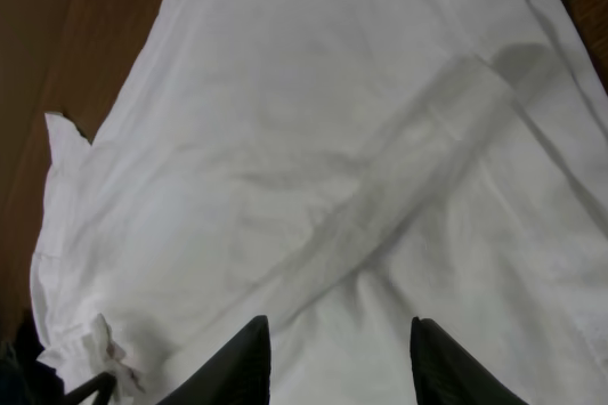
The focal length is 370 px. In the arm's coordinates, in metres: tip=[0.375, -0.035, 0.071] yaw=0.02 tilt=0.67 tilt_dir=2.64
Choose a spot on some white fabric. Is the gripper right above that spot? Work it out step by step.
White fabric: pixel (341, 180)
Going straight down, the gripper lands at: (456, 260)
Error right in the picture ≈ -0.063 m
Error up in the picture ≈ 0.032 m
Picture right, in the arm's axes = (cos(yaw), sin(yaw)) = (cos(0.02), sin(0.02)) = (1.000, 0.020)
Picture up, in the arm's axes = (-sin(yaw), cos(yaw)) = (-0.020, 1.000)
Move = error right * picture right + error up * picture up = -0.063 * (1.000, 0.020) + 0.032 * (-0.020, 1.000) = (-0.064, 0.031) m
New position = tip + move = (0.375, -0.035) + (-0.064, 0.031) = (0.311, -0.004) m
Distance to move = sqrt((-0.064)^2 + 0.031^2) = 0.071 m
Lined up (within 0.02 m)? 0.071 >= 0.02, so no
